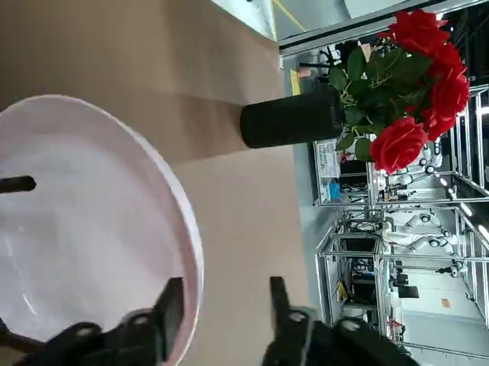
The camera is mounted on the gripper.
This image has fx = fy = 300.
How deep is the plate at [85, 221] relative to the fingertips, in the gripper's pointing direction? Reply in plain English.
Roughly 3.9 cm.
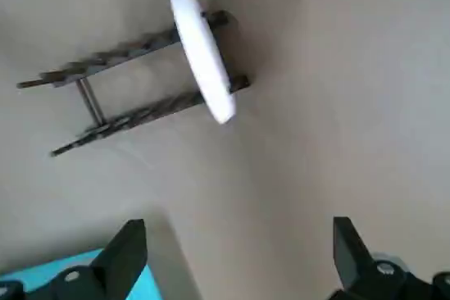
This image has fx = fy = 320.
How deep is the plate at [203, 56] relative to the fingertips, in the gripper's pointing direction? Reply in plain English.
Roughly 20.1 cm.
